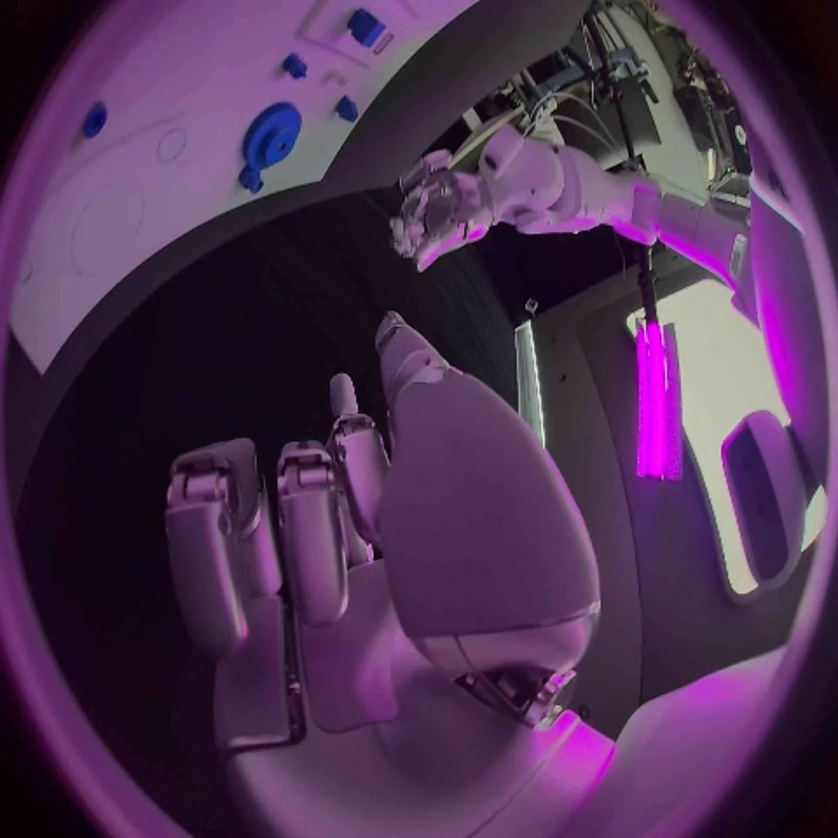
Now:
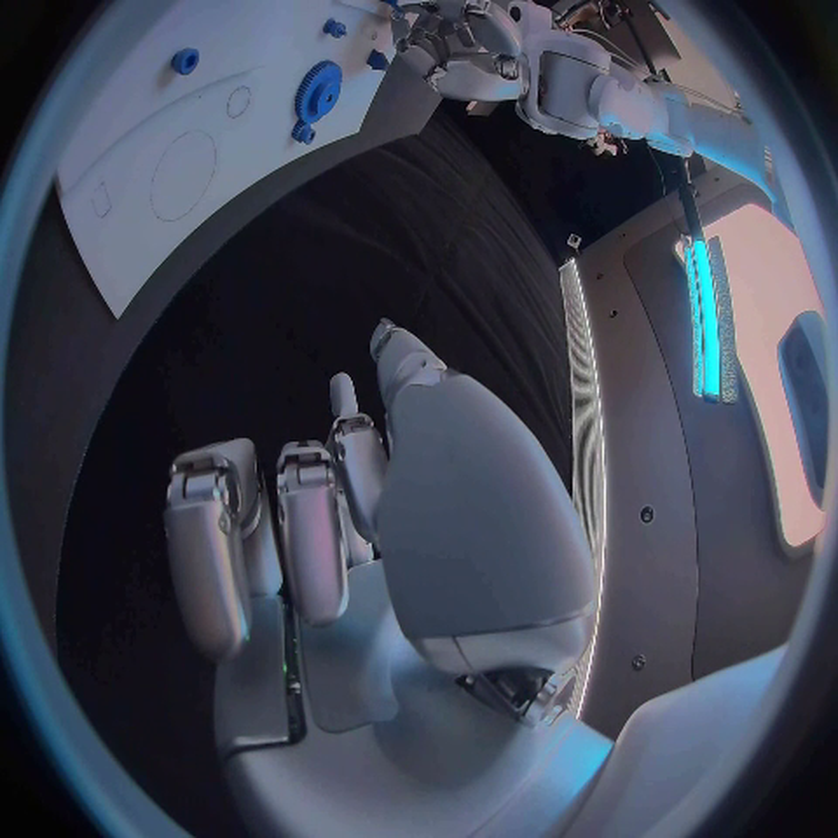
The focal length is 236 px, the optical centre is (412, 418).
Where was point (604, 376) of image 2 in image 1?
[551, 437]
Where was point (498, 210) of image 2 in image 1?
[462, 267]
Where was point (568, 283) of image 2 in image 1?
[522, 345]
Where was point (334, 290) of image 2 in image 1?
[282, 333]
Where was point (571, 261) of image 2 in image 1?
[527, 323]
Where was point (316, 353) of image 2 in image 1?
[256, 399]
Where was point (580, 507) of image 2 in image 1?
hidden
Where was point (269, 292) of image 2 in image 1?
[215, 324]
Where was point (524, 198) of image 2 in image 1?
[489, 258]
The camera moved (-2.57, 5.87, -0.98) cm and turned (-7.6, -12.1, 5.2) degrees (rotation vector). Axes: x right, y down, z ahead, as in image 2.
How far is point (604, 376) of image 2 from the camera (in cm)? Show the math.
Same point in image 1: (551, 437)
Lens distortion: too large to triangulate
Estimated depth: about 147.0 cm
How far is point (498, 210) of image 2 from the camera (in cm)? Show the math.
Same point in image 1: (462, 267)
Lens distortion: too large to triangulate
Estimated depth: about 165.7 cm
